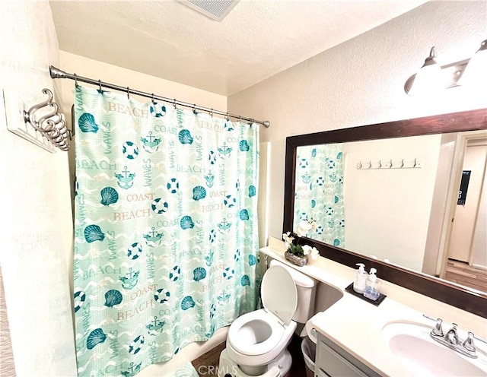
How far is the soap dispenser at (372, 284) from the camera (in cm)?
111.9
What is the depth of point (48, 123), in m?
0.683
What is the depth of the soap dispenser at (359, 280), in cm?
116.5
